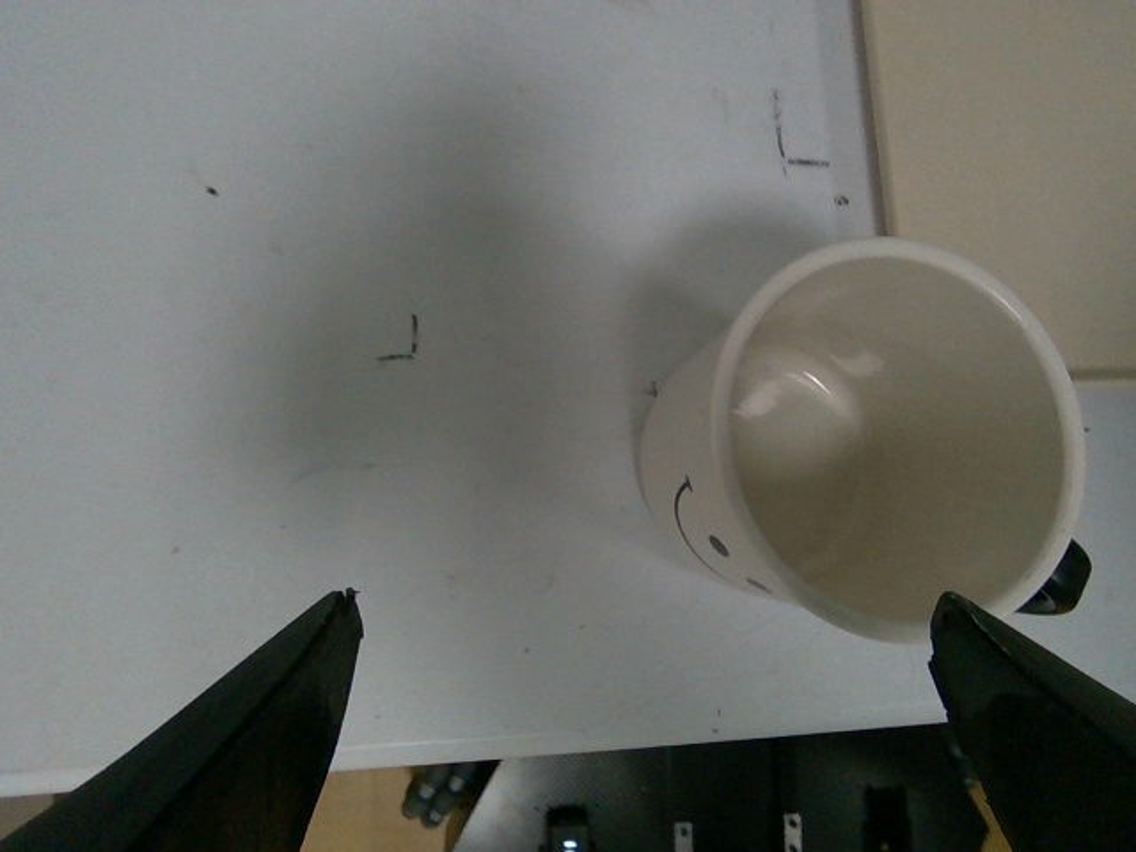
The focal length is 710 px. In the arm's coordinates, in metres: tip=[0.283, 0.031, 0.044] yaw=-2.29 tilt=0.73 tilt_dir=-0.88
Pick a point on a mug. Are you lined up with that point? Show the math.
Mug: at (872, 437)
Spot straight below the gripper: (531, 577)
Offset right in the image ≈ 0.114 m
Offset up in the image ≈ 0.048 m
Image right, in the arm's axes = (cos(yaw), sin(yaw)) = (cos(-2.29), sin(-2.29)) = (-0.659, -0.752)
Image up, in the arm's axes = (-sin(yaw), cos(yaw)) = (0.752, -0.659)
Move = offset right × image right + offset up × image up = 0.114 × (-0.659, -0.752) + 0.048 × (0.752, -0.659) = (-0.039, -0.117) m
New position = tip + move = (0.283, 0.031) + (-0.039, -0.117) = (0.244, -0.086) m
Distance to move = √((-0.039)² + (-0.117)²) = 0.123 m
Lined up (within 0.02 m)? 0.123 ≥ 0.02, so no
